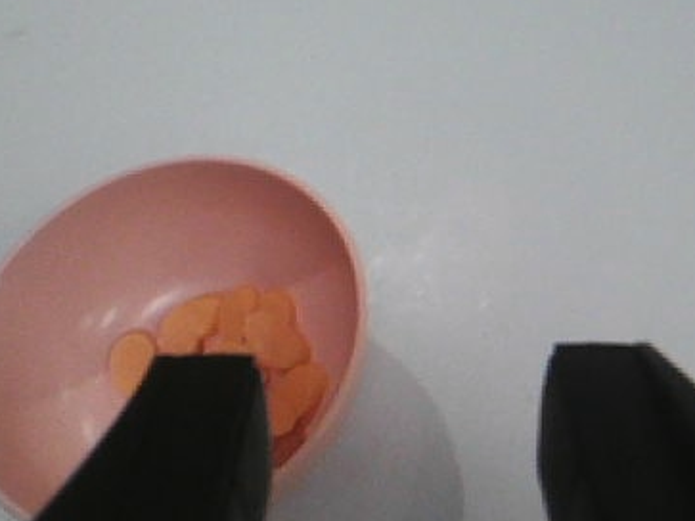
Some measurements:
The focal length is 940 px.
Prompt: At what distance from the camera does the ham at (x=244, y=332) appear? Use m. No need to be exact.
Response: About 0.35 m

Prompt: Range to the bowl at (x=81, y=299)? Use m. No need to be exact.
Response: About 0.35 m

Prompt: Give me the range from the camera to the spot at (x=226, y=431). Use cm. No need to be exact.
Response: About 9 cm

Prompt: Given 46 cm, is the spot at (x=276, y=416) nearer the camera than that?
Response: Yes

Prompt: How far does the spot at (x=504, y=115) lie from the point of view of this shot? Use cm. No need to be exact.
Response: About 40 cm

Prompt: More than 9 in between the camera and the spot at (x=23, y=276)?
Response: Yes

